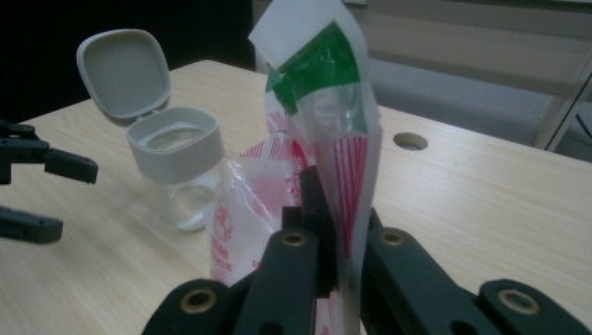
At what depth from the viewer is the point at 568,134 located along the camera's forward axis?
156.9cm

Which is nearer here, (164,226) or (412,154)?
(164,226)

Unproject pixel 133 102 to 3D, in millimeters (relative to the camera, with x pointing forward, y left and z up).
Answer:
(293, 157, 63)

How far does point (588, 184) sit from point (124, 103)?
0.533 metres

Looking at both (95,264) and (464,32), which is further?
(464,32)

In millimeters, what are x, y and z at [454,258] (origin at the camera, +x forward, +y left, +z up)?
(287, -151, -87)

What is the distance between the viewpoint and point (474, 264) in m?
0.282

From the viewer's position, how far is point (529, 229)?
31.5 centimetres

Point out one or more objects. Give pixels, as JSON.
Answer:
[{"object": "red-and-white plastic pouch", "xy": [314, 140]}]

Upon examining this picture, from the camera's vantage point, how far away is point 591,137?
1.534 metres

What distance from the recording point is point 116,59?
0.268 meters

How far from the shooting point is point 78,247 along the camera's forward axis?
30.1cm

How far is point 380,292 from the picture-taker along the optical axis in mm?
61

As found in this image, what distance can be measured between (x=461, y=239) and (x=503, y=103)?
2163mm

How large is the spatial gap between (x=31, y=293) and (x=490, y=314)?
0.348 metres

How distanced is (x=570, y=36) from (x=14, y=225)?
1747mm

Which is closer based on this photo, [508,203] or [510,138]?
[508,203]

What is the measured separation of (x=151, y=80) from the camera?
301 mm
